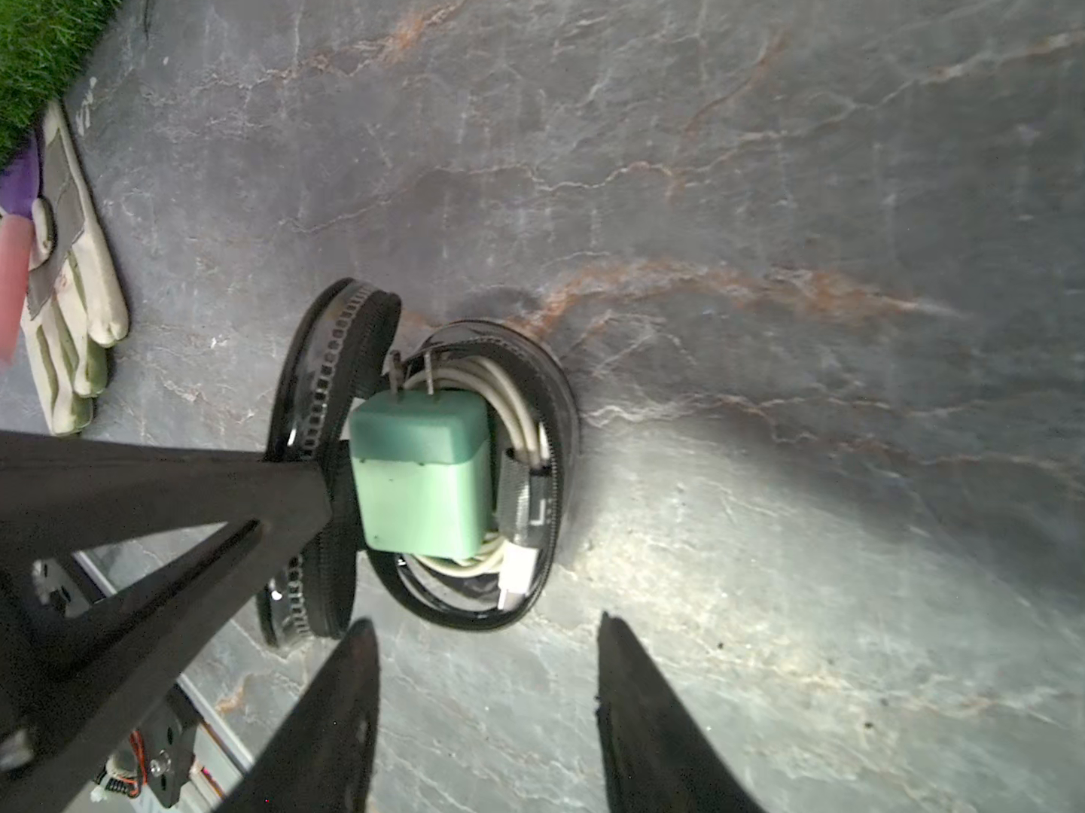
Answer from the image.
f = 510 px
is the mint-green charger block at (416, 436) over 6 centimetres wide no
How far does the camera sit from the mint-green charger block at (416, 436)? 5.0 inches
